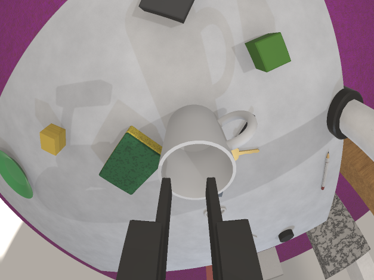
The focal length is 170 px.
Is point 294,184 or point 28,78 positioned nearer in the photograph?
point 28,78

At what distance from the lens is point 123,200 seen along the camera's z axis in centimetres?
29.9

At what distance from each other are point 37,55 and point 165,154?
0.802 feet

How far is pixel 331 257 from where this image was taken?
3.411ft

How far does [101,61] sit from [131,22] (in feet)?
0.197

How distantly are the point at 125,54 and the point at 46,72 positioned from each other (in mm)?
131

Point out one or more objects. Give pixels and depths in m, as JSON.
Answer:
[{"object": "mug", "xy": [201, 158], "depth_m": 0.221}, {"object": "sponge", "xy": [132, 160], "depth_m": 0.218}, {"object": "key", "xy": [241, 153], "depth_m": 0.240}, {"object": "cube", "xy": [268, 52], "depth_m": 0.142}, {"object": "cylinder", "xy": [286, 235], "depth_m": 0.369}, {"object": "pencil", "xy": [325, 171], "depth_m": 0.265}]

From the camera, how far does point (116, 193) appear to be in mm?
290

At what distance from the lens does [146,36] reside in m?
0.164

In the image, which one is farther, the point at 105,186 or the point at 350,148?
the point at 350,148

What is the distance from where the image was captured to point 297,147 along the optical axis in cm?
24.0

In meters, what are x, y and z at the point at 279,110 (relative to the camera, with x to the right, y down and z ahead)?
(0.127, -0.040, 0.209)

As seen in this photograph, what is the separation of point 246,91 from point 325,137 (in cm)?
18.0

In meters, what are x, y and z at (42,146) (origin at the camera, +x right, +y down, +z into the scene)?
(-0.228, 0.012, 0.201)

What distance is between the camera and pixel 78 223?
0.365 m

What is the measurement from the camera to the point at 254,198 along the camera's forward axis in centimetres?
29.8

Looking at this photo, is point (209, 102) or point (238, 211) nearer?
point (209, 102)

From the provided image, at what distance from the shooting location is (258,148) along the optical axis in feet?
0.788
